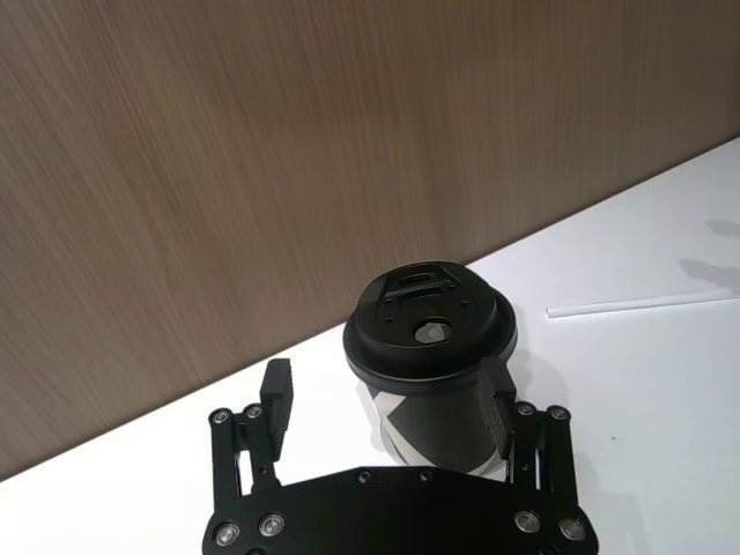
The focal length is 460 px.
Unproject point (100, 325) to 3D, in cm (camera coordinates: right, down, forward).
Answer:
(-19.8, 3.4, 33.3)

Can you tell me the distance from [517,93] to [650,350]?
0.255m

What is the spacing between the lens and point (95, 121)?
0.282 metres

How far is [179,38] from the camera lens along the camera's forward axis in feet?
0.935

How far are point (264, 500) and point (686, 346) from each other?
294 mm

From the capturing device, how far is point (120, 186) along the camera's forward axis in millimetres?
303

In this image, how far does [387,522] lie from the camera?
0.347 ft

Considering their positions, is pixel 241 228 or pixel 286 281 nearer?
pixel 241 228

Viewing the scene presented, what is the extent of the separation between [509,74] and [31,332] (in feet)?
1.421

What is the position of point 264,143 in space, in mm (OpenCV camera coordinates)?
(-77, -100, 335)

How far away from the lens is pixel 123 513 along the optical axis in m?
0.288

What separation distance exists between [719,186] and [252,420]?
22.08 inches

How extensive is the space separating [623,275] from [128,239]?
38.2 centimetres

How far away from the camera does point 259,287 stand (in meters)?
0.378

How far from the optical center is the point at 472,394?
0.701ft

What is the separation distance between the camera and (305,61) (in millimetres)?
325

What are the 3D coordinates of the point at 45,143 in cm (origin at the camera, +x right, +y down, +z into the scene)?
(-19.8, -8.3, 27.6)

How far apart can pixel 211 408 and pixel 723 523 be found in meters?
0.328

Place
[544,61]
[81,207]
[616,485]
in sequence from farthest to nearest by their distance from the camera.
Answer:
1. [544,61]
2. [81,207]
3. [616,485]

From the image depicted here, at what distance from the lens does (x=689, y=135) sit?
554 mm

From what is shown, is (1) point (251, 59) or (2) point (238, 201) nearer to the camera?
(1) point (251, 59)

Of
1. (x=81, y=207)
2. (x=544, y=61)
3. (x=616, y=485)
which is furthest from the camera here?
(x=544, y=61)

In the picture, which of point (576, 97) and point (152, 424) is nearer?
point (152, 424)
